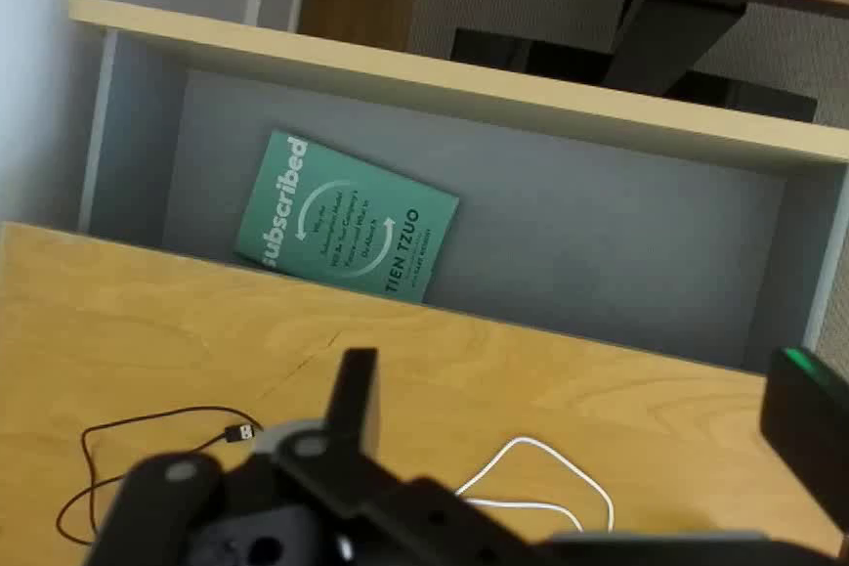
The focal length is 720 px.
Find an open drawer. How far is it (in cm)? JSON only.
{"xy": [486, 83], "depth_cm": 66.6}
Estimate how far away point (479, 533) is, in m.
0.088
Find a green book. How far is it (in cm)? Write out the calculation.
Pixel: (351, 217)
Edge pixels: (252, 190), (438, 257)
Apparent size = sqrt((438 - 252)^2 + (257 - 190)^2) = 198 px
Physical size ≈ 23.6 cm
Depth = focal length * physical size / apparent size = 720 * 23.6 / 198 = 85.8 cm
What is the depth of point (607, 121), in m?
0.675
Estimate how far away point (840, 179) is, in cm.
66.9
